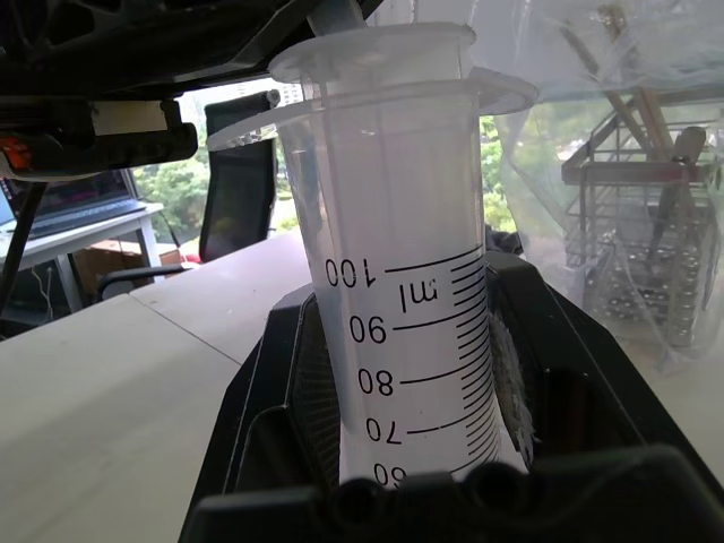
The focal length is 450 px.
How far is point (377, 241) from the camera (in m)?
0.074
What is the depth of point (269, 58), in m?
0.083
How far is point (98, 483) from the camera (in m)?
0.258
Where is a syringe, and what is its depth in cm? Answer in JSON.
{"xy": [396, 283], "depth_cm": 7.5}
